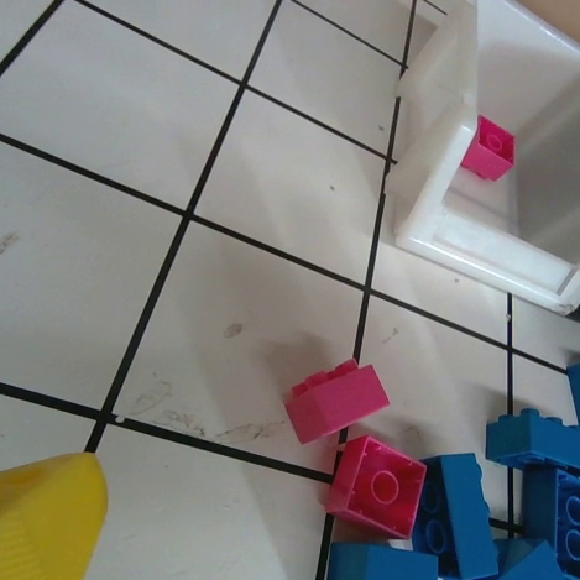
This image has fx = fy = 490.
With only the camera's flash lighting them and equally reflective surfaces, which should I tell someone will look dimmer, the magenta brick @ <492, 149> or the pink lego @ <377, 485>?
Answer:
the magenta brick
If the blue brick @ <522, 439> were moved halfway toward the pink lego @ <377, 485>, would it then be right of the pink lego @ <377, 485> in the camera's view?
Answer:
yes
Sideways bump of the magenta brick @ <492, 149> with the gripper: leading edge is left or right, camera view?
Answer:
right
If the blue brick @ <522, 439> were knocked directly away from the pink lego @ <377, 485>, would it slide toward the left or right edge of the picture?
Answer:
right
